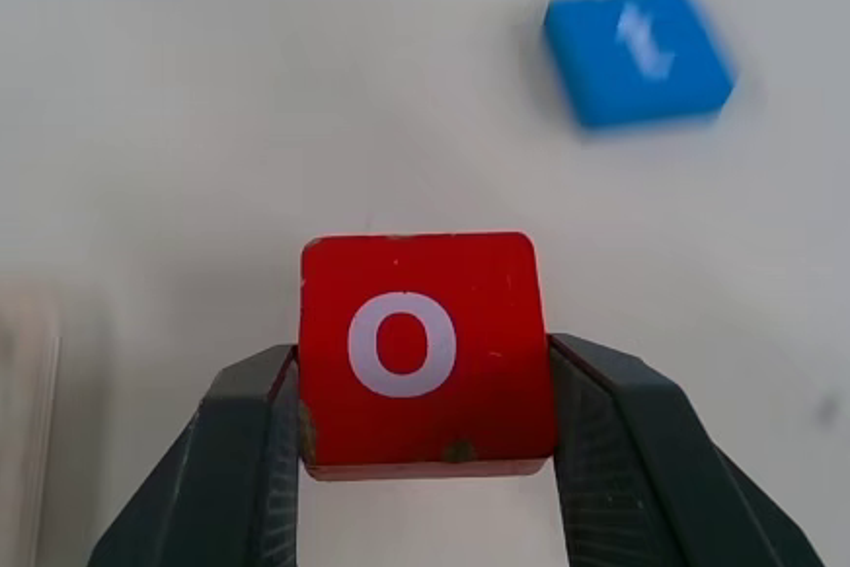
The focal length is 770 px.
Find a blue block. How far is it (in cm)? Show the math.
Pixel: (634, 51)
Edge pixels: (559, 64), (711, 43)
Size in pixels = sqrt((711 - 559)^2 + (64 - 43)^2) = 153 px
True size ≈ 3.2 cm
Depth = focal length * true size / size in pixels = 770 * 3.2 / 153 = 16.1 cm
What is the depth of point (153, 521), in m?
0.066
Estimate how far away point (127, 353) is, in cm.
13.6
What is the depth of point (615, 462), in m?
0.074
